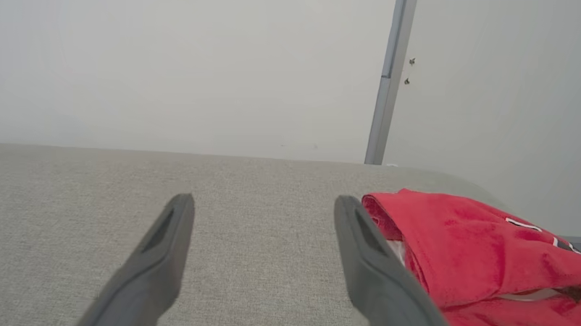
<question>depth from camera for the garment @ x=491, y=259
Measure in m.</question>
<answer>Looks like 0.300 meters.</answer>
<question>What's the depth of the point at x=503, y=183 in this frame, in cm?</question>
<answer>Depth: 83.9 centimeters.</answer>
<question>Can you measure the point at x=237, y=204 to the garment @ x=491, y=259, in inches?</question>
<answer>9.0 inches</answer>
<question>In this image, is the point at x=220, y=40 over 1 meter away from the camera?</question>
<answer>nope</answer>
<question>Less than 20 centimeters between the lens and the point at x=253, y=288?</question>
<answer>nope</answer>
